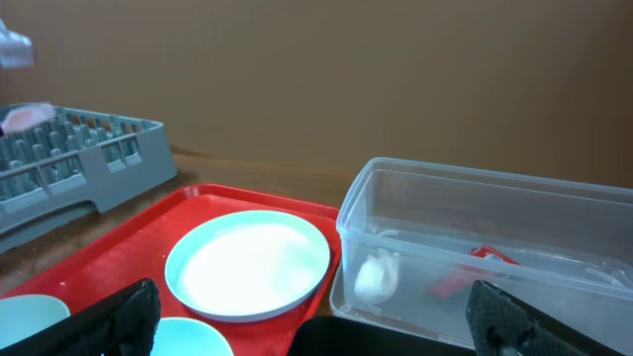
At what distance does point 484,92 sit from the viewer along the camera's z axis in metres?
0.511

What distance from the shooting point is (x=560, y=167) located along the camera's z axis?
0.525 meters

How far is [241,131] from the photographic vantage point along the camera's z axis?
2.190 feet

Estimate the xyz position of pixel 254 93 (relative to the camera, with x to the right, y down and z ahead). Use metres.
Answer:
(-0.115, -0.162, 0.625)

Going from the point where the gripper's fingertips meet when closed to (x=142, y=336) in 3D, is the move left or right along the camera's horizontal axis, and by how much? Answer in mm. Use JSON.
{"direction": "left", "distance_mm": 46}

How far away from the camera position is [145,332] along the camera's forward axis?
3.44 inches

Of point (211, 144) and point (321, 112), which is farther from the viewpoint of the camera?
point (211, 144)

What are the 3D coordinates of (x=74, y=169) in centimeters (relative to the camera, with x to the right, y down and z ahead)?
(-33.0, -1.0, 43.9)

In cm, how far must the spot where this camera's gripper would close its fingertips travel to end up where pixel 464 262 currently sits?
18.4

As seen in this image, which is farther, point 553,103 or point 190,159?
point 190,159

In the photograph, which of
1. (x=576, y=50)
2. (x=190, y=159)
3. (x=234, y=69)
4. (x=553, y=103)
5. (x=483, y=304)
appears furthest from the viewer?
(x=190, y=159)

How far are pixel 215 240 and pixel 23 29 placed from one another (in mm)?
735

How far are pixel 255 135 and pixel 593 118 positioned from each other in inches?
22.62

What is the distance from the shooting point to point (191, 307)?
0.307m

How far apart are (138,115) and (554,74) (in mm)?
798

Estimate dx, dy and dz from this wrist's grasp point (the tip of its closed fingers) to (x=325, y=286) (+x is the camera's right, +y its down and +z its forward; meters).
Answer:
(0.013, 0.081, 0.245)

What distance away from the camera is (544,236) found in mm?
382

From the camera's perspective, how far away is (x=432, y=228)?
1.407ft

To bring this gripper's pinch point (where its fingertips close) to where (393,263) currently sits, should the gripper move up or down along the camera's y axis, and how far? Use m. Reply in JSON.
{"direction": "down", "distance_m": 0.039}

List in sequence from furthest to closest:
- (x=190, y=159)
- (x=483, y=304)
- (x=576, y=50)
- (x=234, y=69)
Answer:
1. (x=190, y=159)
2. (x=234, y=69)
3. (x=576, y=50)
4. (x=483, y=304)

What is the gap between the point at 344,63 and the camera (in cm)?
55.4

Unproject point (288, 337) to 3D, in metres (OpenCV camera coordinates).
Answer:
(-0.023, 0.148, 0.293)

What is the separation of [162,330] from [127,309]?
0.674ft

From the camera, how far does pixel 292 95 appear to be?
60.5 cm

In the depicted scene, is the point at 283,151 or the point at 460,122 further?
the point at 283,151

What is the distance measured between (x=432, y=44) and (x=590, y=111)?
10.14 inches

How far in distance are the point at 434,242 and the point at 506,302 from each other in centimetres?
36.0
